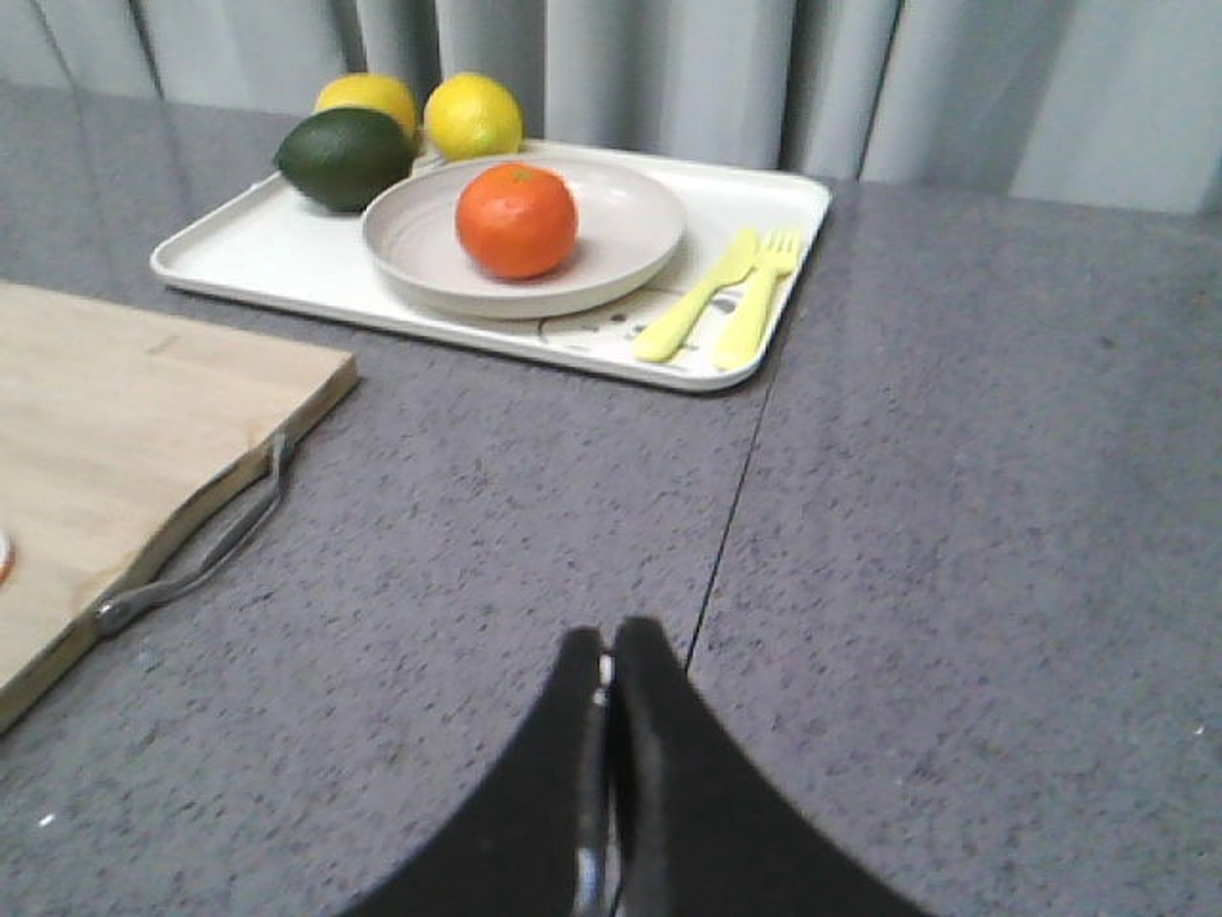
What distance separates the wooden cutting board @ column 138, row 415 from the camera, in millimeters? 439 mm.
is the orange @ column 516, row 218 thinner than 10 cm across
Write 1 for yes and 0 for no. 1
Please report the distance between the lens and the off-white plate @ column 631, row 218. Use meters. 0.632 m.
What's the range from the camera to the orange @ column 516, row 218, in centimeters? 52.8 cm.
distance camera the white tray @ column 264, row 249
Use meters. 0.604 m.
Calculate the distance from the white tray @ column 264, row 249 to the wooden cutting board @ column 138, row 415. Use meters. 0.199 m.
